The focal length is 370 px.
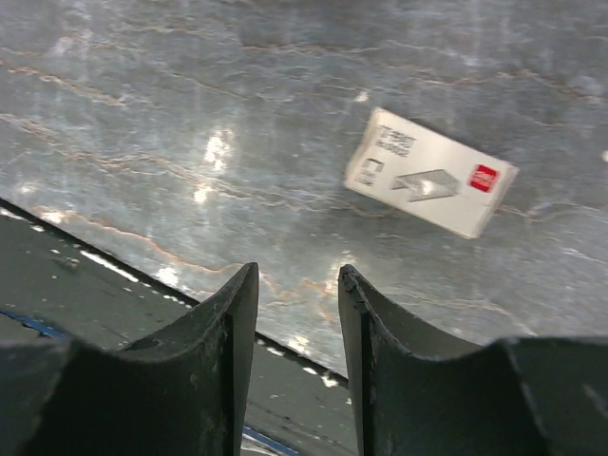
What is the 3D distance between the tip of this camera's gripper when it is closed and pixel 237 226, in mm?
41

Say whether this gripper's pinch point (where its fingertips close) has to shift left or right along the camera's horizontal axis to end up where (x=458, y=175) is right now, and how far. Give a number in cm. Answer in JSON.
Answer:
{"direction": "right", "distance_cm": 5.9}

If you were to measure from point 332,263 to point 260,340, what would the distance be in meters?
0.06

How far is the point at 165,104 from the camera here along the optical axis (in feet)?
0.52

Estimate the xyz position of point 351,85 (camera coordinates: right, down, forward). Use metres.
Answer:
(0.019, -0.056, 0.145)

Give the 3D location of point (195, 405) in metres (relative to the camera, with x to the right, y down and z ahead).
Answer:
(-0.018, 0.029, 0.060)

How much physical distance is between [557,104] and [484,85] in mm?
28

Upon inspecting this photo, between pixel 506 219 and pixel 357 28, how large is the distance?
9.8 centimetres

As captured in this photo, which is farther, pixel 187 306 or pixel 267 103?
pixel 187 306

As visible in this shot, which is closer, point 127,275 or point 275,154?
point 275,154

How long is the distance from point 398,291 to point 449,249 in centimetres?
3.0

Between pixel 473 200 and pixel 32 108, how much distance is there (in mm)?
194

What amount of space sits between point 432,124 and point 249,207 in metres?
0.09

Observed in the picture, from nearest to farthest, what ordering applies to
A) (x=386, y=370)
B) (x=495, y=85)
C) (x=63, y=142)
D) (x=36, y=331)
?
1. (x=386, y=370)
2. (x=495, y=85)
3. (x=63, y=142)
4. (x=36, y=331)

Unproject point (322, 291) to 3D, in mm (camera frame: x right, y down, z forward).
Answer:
(10, 30, 179)

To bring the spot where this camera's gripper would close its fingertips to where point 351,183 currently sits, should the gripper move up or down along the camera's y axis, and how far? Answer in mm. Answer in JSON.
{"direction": "up", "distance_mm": 35}

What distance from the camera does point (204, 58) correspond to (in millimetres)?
149

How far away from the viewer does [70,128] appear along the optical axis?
0.552ft

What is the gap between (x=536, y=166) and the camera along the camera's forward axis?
145 millimetres

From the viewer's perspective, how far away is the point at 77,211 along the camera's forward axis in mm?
183

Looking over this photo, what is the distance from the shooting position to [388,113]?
13.1 cm

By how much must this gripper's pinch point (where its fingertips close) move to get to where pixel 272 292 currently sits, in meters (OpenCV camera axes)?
(-0.013, 0.013, 0.034)

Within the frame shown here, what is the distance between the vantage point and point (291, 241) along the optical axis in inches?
6.78

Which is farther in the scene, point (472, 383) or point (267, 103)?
point (267, 103)

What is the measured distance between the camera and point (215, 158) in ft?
0.54

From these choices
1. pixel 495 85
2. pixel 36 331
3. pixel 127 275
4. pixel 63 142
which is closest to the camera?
pixel 495 85

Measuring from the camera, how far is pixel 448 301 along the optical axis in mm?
171
